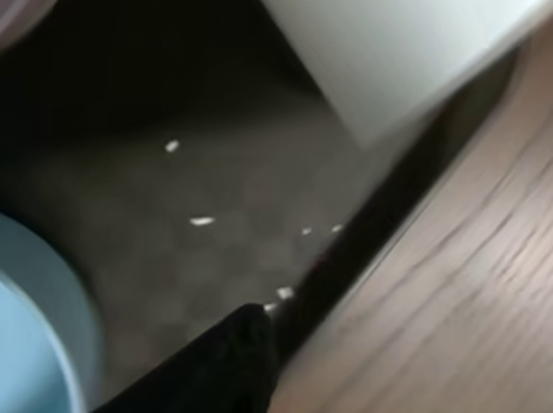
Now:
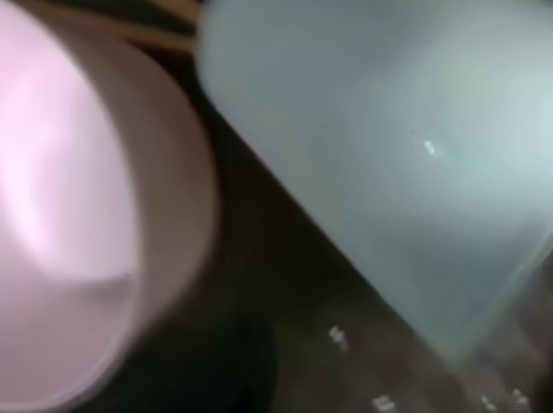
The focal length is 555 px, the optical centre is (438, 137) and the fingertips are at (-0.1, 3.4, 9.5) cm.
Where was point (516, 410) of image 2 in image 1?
[327, 235]
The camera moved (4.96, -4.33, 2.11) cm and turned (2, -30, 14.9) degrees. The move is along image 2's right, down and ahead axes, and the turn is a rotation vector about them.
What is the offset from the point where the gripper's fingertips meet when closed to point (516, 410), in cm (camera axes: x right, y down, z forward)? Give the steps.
Match in image 1: (327, 235)
Lens distortion: small
Without the rotation = (327, 235) rotated by (-2, 30, -14.9) degrees = (657, 247)
Shift in y = 247 − 410 = -163 px
Pixels from centre = 247 − 137 = 110 px
Depth = (focal length × move down − pixels from centre × move ahead) ÷ shift = (555 × (-4.33) − 110 × 2.11) ÷ (-163) = (-2403.15 − 232.1) ÷ (-163) = -2635.25 ÷ (-163) = 16.2 cm
Right of the camera = (x − centre x) × depth ÷ focal length = (516 − 438) × 16.2 ÷ 555 = 2.3 cm
Down from the camera = (y − centre y) × depth ÷ focal length = (410 − 137) × 16.2 ÷ 555 = 8.0 cm
Offset = (right, down, depth) − fingertips = (2.3, 8.0, 16.2) − (-0.1, 3.4, 9.5) = (2.4, 4.6, 6.7) cm
Between the fingers? no
